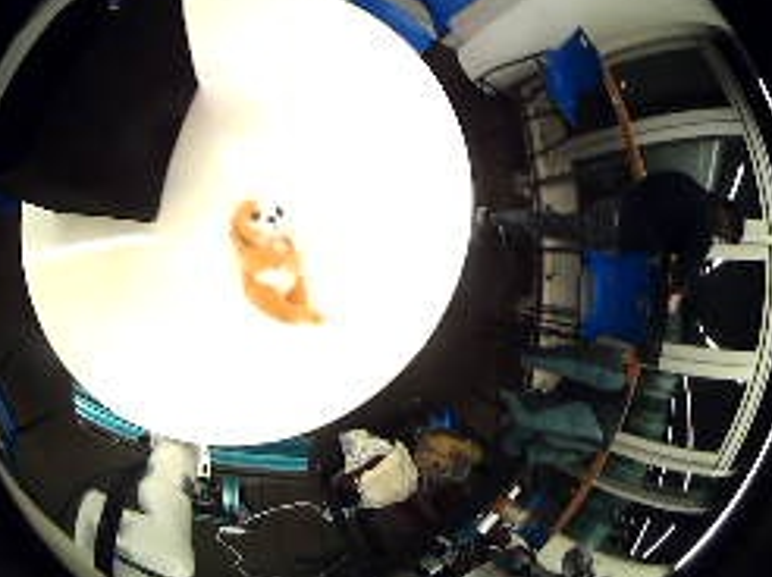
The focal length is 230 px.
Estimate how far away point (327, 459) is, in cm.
111.4
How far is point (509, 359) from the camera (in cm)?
182.9
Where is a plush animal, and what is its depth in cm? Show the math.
Pixel: (274, 280)
Opposite edges: (242, 276), (298, 255)
Size in the image = sqrt((298 - 242)**2 + (276 - 255)**2) = 60 px
True size ~ 8.7 cm
Distance = focal length * true size / size in the image = 230 * 8.7 / 60 = 33.3 cm
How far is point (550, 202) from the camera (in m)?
1.946
